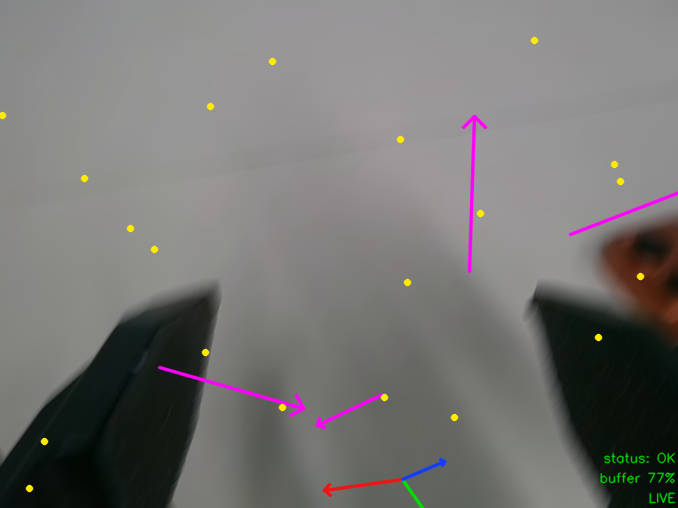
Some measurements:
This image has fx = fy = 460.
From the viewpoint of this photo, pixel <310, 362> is 0.159 m away.
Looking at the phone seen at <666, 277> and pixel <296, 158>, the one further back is pixel <296, 158>.
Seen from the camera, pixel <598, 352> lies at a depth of 0.077 m.
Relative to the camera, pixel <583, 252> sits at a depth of 0.189 m.
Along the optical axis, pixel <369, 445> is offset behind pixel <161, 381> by 0.071 m.
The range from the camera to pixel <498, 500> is 0.120 m.
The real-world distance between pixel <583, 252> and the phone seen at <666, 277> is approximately 0.030 m.
